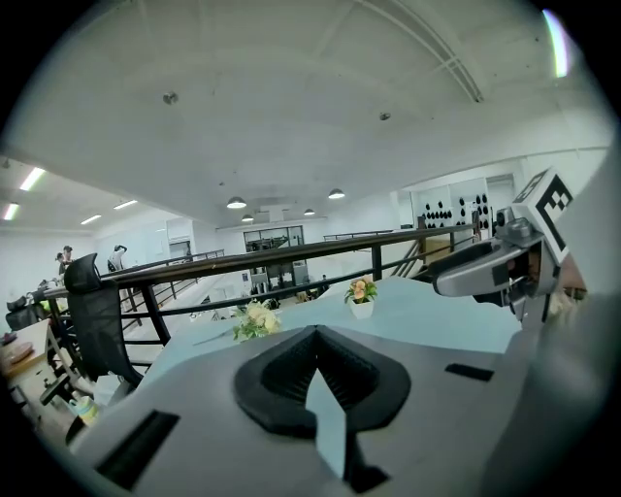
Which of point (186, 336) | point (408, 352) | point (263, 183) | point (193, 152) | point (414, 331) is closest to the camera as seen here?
point (408, 352)

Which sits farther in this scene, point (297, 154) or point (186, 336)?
point (297, 154)

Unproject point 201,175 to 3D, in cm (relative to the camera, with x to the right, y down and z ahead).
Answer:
(-302.0, -205.7, 310.6)

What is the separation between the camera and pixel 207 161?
2.733 metres

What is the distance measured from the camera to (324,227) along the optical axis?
672.2 centimetres

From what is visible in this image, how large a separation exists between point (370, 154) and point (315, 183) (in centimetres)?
223.5

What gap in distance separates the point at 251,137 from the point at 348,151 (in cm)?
257.0

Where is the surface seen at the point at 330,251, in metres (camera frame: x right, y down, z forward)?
(0.092, 0.002, 0.808)

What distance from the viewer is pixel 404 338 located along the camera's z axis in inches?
13.24

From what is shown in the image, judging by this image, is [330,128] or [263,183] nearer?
[330,128]

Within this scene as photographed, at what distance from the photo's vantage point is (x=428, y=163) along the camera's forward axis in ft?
8.039

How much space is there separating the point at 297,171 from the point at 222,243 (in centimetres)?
434.4

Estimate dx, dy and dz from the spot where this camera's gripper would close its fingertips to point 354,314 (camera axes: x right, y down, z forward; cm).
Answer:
(13.5, 16.9, 36.9)

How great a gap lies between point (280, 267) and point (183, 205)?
522.7cm

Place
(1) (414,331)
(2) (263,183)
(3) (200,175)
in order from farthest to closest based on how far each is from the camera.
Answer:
(2) (263,183), (3) (200,175), (1) (414,331)

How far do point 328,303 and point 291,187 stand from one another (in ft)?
17.593

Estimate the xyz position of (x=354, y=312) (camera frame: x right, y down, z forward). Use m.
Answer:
(0.141, 0.209, 0.474)

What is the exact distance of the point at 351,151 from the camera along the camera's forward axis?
361.0 centimetres

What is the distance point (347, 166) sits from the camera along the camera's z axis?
168.67 inches

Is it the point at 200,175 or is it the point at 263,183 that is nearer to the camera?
the point at 200,175

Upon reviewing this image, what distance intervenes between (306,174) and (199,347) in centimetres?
510.6

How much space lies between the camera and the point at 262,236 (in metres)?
6.399

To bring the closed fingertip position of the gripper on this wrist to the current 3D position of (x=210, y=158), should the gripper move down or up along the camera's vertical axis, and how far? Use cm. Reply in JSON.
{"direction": "up", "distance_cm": 225.5}

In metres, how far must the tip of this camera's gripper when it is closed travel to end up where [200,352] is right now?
0.494

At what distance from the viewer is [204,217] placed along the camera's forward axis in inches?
171.41

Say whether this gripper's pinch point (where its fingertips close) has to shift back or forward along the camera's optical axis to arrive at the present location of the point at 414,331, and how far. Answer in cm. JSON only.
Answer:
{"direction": "forward", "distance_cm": 24.1}

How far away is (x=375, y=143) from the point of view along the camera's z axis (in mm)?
3229
